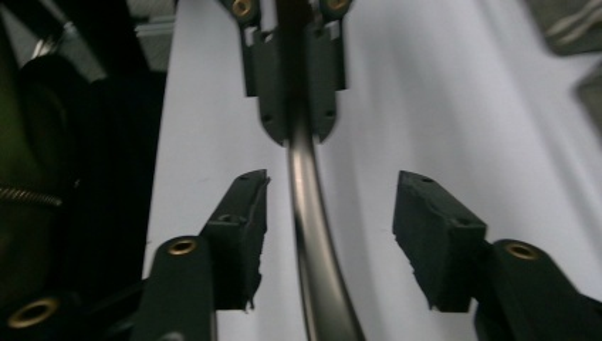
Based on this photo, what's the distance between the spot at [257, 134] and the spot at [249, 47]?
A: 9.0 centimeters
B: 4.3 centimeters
A

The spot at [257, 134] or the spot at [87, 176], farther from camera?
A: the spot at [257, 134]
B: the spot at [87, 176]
B

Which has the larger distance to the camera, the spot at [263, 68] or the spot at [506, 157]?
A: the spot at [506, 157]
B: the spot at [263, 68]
A

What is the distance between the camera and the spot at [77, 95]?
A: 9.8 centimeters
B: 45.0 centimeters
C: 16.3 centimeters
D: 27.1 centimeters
D

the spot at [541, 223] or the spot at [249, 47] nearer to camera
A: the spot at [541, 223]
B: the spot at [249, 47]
B

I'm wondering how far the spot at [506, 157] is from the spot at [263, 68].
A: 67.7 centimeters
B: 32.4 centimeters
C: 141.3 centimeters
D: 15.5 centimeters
D

